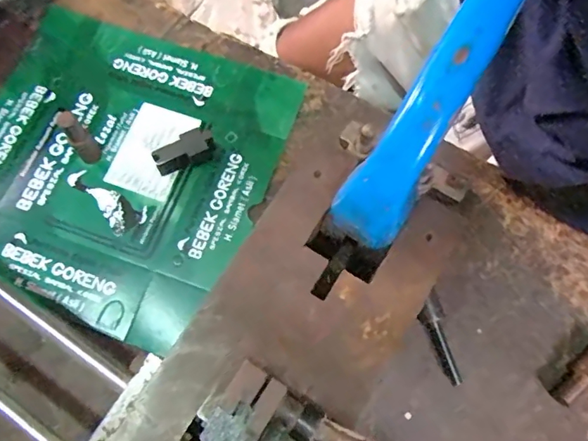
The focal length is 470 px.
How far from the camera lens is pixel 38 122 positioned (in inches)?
17.73

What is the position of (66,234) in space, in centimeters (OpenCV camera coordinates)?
(-20.4, 1.3, 41.3)

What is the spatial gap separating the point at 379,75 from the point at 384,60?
3.2 cm

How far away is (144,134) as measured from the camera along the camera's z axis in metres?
0.449

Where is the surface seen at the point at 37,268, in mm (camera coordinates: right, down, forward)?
(-223, 42, 398)

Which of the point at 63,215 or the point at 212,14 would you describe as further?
the point at 212,14

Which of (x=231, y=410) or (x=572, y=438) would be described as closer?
(x=231, y=410)

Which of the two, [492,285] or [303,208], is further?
[492,285]

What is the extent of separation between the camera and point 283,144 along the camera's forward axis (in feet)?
1.480

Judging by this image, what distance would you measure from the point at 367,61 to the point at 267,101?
14.2cm

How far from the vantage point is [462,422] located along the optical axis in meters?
0.378

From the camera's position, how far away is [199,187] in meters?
0.431

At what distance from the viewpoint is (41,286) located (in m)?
0.392

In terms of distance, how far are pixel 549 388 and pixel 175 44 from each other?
46.2 centimetres

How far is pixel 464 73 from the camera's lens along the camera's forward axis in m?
0.260

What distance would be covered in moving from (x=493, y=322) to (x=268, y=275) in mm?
220

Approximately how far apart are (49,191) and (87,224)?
0.049 metres

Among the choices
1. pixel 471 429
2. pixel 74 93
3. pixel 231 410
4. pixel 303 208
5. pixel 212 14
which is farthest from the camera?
pixel 212 14

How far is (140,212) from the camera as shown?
0.421m

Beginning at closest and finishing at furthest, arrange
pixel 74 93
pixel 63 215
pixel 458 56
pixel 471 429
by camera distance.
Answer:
pixel 458 56, pixel 471 429, pixel 63 215, pixel 74 93

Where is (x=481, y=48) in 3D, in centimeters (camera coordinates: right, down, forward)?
(10.0, -9.2, 26.1)

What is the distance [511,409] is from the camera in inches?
15.07

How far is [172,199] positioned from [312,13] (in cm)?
31.0
